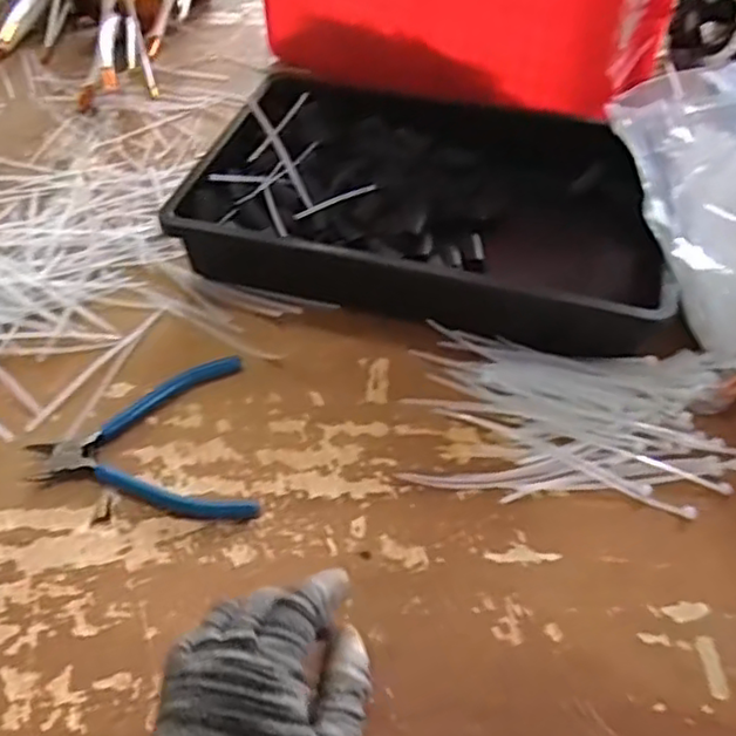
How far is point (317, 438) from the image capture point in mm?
485

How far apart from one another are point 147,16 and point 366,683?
0.791 m

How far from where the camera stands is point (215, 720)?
29.8 centimetres

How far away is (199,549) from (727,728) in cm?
29.6

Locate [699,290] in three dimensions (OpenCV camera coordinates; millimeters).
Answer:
(228, -54, 506)

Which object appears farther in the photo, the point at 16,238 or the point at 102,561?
the point at 16,238

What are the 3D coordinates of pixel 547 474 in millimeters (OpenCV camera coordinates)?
(113, 67, 462)

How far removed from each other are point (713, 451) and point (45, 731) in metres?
0.418

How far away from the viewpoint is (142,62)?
2.581ft

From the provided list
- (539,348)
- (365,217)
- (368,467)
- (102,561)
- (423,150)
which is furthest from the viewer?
(423,150)

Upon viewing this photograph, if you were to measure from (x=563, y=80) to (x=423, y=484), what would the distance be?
1.378ft

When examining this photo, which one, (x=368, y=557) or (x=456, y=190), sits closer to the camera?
(x=368, y=557)

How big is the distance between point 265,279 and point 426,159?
196 mm

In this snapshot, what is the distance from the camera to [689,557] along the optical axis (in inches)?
16.86

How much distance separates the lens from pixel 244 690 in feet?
0.997

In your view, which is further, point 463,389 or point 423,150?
point 423,150

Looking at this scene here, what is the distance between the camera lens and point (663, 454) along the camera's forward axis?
474mm

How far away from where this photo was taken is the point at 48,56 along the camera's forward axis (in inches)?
32.31

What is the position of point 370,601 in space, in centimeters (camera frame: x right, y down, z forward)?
(0.2, 13.1, 41.1)

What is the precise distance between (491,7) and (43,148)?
43.8cm

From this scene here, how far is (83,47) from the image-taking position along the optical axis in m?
0.827

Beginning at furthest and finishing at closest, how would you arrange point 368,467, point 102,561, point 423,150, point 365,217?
point 423,150 > point 365,217 > point 368,467 > point 102,561

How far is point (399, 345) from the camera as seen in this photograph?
535mm
